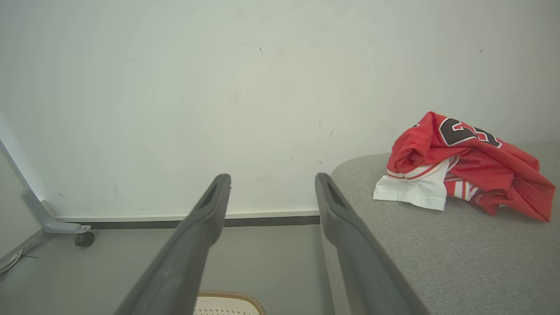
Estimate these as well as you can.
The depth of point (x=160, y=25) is 0.527 meters.
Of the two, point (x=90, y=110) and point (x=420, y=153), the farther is point (x=90, y=110).
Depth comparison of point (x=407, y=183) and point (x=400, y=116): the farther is point (x=400, y=116).
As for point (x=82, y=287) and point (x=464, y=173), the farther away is point (x=82, y=287).
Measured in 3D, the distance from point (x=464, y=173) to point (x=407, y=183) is 0.076 meters.
